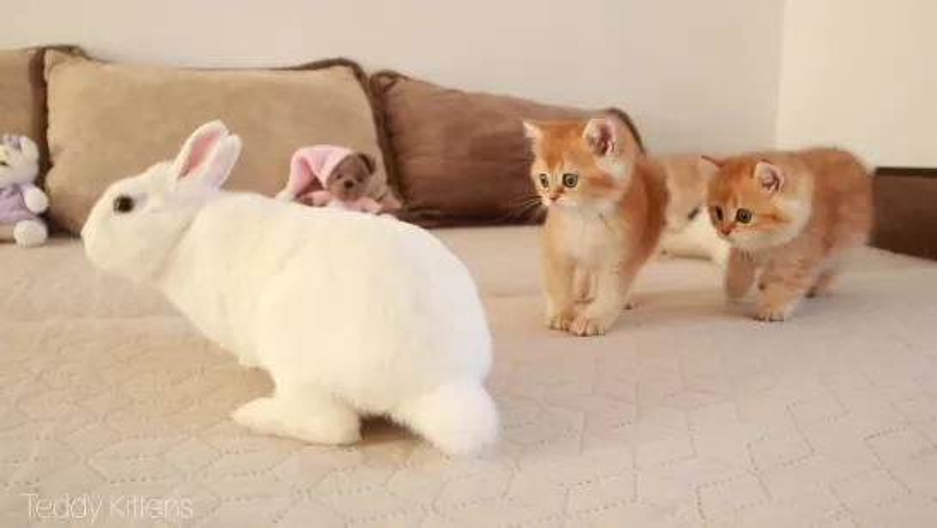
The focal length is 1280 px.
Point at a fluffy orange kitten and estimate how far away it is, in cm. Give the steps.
Location: (594, 217)
Endpoints: (594, 117), (595, 334)
Apparent span = sqrt((595 - 594)**2 + (334 - 117)**2) = 217 px
Actual span ~ 21.3 cm
Depth = focal length * actual span / apparent span = 1280 * 21.3 / 217 = 125.6 cm
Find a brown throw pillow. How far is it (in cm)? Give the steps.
Location: (179, 104)
Endpoints: (48, 131), (372, 110)
Apparent span = sqrt((372 - 48)**2 + (131 - 110)**2) = 325 px
Actual span ~ 41.8 cm
Depth = focal length * actual span / apparent span = 1280 * 41.8 / 325 = 164.6 cm
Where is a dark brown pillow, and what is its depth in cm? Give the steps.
Location: (459, 150)
Endpoints: (380, 126), (638, 140)
Apparent span = sqrt((638 - 380)**2 + (140 - 126)**2) = 258 px
Actual span ~ 36.7 cm
Depth = focal length * actual span / apparent span = 1280 * 36.7 / 258 = 182.1 cm
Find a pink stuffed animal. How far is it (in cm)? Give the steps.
Location: (330, 178)
Endpoints: (289, 171), (367, 184)
Apparent span = sqrt((367 - 289)**2 + (184 - 171)**2) = 79 px
Actual span ~ 9.8 cm
Depth = focal length * actual span / apparent span = 1280 * 9.8 / 79 = 158.8 cm
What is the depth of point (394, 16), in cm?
195.0
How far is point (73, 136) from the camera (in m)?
1.628
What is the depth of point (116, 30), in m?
1.842
